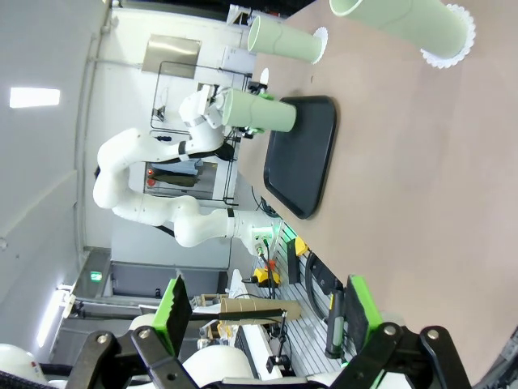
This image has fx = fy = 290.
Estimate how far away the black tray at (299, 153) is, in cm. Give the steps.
Actual size ≈ 26.4 cm
Edge pixels: (287, 207), (309, 97)
Size in the image = √((309 − 287)² + (207 − 97)²) = 112 px
Depth = focal length × actual size ÷ size in the image = 290 × 26.4 ÷ 112 = 68.4 cm
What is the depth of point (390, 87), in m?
0.396
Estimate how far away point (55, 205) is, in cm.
287.7
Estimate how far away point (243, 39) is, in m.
4.039
